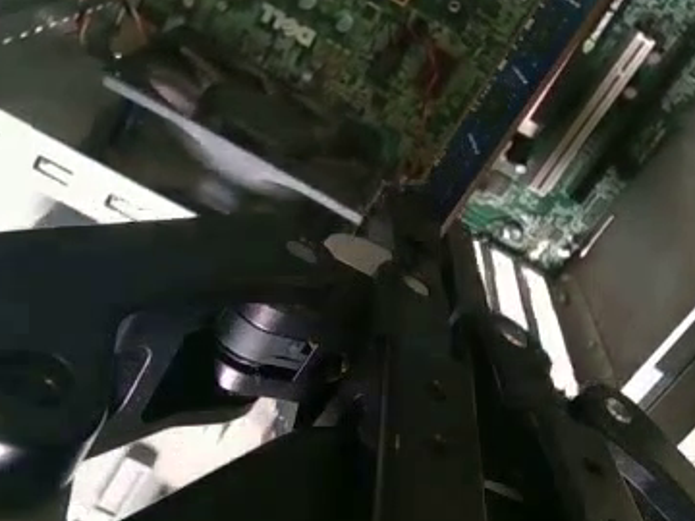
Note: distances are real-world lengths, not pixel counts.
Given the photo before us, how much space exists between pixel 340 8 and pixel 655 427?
11.06 inches

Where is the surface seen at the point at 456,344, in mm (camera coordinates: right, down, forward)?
(18, 13, 122)

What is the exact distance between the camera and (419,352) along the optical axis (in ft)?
0.328

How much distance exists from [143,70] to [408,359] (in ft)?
0.592

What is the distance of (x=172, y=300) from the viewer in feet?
0.297

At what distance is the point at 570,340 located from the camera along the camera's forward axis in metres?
0.345

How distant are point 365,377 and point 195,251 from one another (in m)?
0.027

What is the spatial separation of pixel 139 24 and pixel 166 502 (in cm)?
29.4

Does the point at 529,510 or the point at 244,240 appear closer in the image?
the point at 529,510

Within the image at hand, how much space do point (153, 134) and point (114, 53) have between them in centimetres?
9.0

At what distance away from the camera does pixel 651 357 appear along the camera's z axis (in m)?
0.246

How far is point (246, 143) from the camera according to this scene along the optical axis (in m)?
0.241

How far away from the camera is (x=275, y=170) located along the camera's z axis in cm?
23.7

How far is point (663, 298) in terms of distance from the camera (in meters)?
0.305

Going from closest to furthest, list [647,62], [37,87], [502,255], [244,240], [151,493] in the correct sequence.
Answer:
[244,240] → [37,87] → [647,62] → [502,255] → [151,493]

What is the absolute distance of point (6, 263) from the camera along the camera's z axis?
0.272 ft

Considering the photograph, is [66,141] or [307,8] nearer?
[66,141]

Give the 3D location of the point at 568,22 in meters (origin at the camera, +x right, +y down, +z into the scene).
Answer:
(0.042, -0.045, 0.142)

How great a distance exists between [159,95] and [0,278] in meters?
0.166

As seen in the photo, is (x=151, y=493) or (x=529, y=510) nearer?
(x=529, y=510)

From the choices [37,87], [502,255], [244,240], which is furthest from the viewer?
[502,255]

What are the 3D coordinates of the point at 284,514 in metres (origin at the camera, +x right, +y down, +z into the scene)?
(-0.006, 0.025, 0.074)

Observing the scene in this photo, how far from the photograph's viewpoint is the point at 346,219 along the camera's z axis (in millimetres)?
242
